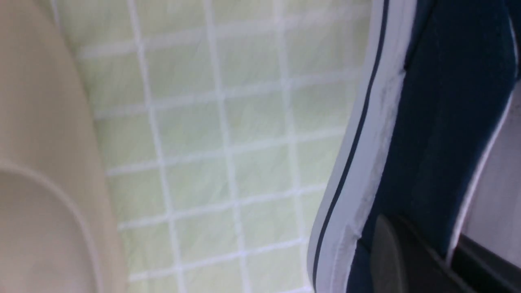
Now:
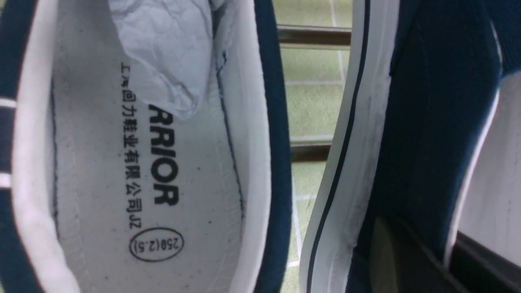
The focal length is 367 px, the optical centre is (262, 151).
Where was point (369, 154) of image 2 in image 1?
moved
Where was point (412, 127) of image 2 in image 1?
moved
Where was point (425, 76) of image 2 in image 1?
moved
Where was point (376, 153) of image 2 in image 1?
moved
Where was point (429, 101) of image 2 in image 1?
moved
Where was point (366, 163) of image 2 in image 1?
moved
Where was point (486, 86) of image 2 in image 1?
on the gripper
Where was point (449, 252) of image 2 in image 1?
on the gripper
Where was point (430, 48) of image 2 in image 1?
moved
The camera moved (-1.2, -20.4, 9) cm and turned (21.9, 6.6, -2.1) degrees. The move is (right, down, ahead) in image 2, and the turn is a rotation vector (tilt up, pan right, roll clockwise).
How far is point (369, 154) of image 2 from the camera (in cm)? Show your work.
Same point in image 1: it moved, so can't triangulate
Depth ≈ 11.4 cm
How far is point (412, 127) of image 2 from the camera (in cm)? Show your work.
Same point in image 1: it moved, so can't triangulate
Depth ≈ 10.1 cm
